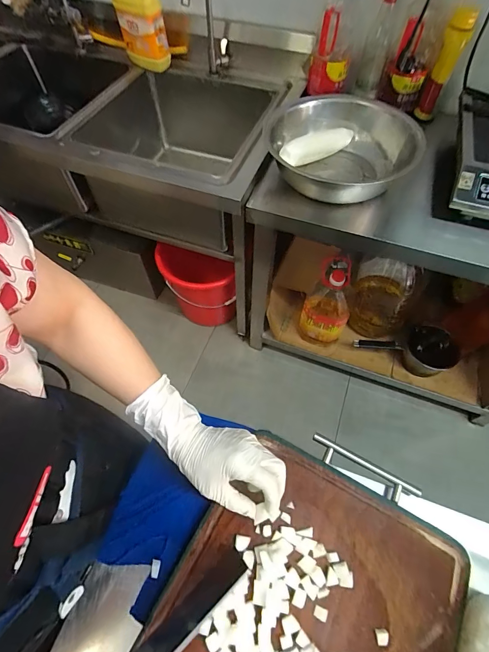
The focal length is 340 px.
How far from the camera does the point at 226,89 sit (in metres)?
1.126

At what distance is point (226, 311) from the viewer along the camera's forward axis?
141.3 cm

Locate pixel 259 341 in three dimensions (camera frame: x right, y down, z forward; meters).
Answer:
(0.061, 0.062, 1.424)

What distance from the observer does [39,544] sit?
0.317 metres

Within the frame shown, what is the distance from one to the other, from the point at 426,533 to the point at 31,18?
5.727ft

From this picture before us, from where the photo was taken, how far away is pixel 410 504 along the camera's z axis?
0.463 m

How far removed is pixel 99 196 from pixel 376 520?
1.028m

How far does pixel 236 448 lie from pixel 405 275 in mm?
1034

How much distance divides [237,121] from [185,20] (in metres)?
0.313

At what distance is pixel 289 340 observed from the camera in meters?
1.330

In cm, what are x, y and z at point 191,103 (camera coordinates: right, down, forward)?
(-19.2, -81.6, 123.9)

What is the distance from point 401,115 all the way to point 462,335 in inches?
29.49

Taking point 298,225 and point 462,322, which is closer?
point 298,225

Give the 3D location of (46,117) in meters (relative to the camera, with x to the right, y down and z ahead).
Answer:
(-0.737, -0.780, 1.270)

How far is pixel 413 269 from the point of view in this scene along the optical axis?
1143 mm

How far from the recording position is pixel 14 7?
3.682 feet

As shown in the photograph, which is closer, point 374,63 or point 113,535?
point 113,535

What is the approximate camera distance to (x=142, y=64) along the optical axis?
1.093 meters

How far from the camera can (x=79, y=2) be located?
1.135m

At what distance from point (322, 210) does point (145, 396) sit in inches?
24.28

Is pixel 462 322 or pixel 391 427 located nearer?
pixel 462 322

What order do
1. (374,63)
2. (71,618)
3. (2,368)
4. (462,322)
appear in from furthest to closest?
(462,322) → (374,63) → (71,618) → (2,368)

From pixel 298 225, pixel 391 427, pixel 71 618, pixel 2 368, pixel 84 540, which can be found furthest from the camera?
pixel 391 427
